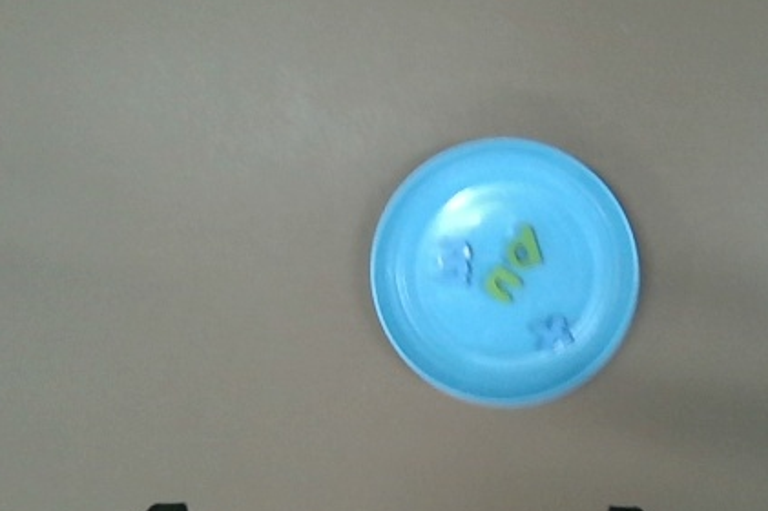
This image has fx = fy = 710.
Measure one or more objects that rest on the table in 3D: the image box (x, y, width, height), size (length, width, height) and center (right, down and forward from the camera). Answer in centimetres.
1. blue plate: [370, 139, 270, 268]; [19.7, 19.5, 2.0]; [9.1, 1.4, 53.8] cm

